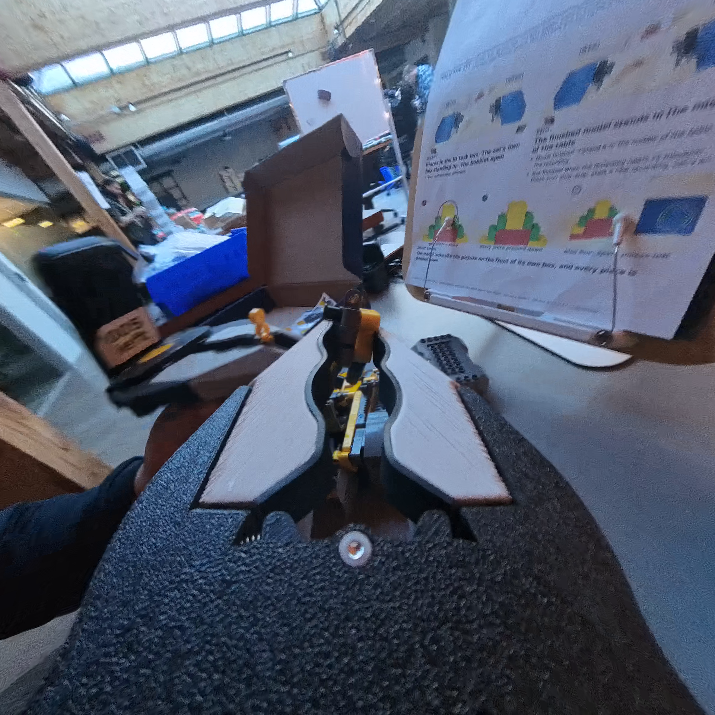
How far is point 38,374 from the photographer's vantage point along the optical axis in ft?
11.96

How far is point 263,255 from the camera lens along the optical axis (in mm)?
721

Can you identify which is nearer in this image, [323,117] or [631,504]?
[631,504]

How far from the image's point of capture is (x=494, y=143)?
29.8cm

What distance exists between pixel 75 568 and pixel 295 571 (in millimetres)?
374

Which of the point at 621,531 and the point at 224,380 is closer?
the point at 224,380

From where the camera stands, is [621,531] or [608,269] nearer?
[621,531]

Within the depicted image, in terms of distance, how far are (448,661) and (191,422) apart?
20.7 cm

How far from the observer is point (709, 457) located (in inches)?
8.35

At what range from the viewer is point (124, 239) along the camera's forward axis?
156.70 inches

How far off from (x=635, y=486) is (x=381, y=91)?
3491 millimetres

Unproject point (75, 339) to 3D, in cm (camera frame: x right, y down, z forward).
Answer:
(-409.9, -25.7, 436.4)

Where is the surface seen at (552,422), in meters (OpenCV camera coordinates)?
(0.178, 0.059, 0.273)

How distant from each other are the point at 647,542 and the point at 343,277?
1.670 feet

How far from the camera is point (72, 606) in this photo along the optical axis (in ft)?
0.92

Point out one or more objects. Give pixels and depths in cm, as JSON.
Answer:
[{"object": "blue bin", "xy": [197, 270], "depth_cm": 70.1}, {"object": "wooden stand", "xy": [514, 308], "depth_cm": 30.2}, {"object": "open cardboard box", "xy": [305, 224], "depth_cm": 62.1}]

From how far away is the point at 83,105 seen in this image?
4848 millimetres

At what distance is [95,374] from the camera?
3.41 m
